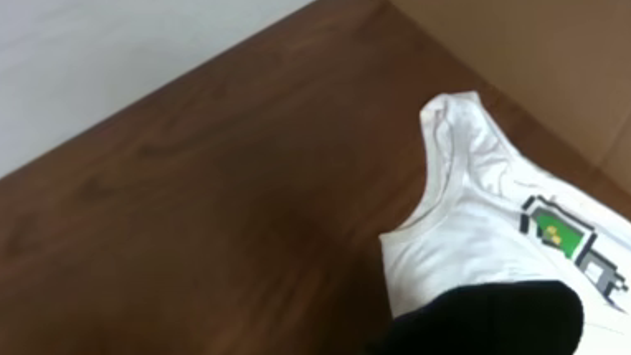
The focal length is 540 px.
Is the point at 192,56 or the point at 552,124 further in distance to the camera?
the point at 192,56

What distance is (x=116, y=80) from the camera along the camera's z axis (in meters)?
0.67

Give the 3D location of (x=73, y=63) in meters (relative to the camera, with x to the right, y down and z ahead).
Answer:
(-0.257, -0.122, 0.621)

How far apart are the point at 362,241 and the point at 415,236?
5.7 centimetres

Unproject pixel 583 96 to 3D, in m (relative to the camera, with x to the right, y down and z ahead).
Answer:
(0.292, -0.089, 0.551)

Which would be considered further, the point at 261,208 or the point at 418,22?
the point at 418,22

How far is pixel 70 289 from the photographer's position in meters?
0.58

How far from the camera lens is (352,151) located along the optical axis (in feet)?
2.08

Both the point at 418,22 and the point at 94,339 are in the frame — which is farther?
the point at 418,22

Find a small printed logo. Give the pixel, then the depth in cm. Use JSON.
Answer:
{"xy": [560, 233], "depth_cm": 53.9}

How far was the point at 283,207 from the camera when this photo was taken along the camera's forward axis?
603 millimetres

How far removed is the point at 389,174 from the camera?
2.011 feet

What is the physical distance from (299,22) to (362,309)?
16.35 inches

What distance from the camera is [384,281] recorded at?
0.55 m

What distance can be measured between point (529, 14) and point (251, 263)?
0.40 metres

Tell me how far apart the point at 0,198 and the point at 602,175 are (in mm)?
682

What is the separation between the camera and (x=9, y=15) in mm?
551

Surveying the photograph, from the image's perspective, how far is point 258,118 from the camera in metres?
0.67
